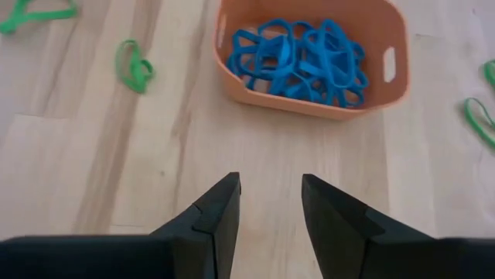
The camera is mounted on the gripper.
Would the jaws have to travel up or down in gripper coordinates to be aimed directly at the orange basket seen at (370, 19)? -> up
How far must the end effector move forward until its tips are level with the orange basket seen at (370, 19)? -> 15.2 centimetres
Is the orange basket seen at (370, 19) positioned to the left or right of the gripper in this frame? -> right
